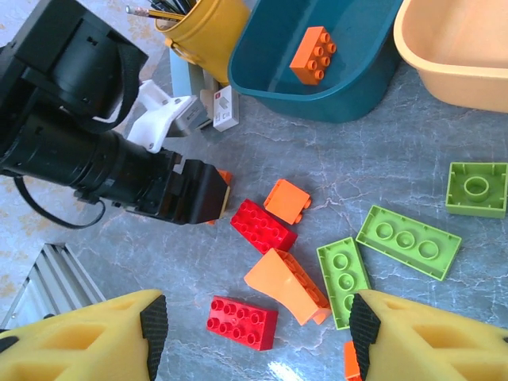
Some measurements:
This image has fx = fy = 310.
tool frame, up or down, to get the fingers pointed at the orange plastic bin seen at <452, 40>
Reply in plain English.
In the tool frame, the vertical direction toward the orange plastic bin seen at <452, 40> is up.

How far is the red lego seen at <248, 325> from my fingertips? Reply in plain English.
The red lego seen at <248, 325> sits 19.3 cm from the gripper's fingertips.

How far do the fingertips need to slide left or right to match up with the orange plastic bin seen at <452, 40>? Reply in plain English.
The horizontal offset in the image from the tool tip to the orange plastic bin seen at <452, 40> is 16.3 cm to the right.

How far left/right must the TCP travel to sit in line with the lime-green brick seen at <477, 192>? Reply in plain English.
Centering the tool tip on the lime-green brick seen at <477, 192> calls for a sideways translation of 14.4 cm to the right.

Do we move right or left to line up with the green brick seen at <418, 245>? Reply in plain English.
Relative to the gripper, the green brick seen at <418, 245> is on the right.

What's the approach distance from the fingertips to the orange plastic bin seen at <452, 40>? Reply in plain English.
Projected onto the approach axis, the distance from the fingertips to the orange plastic bin seen at <452, 40> comes to 21.5 cm.

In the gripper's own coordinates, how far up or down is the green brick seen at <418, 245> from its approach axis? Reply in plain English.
The gripper's vertical error to the green brick seen at <418, 245>, expressed in its own frame, is 5.8 cm down.

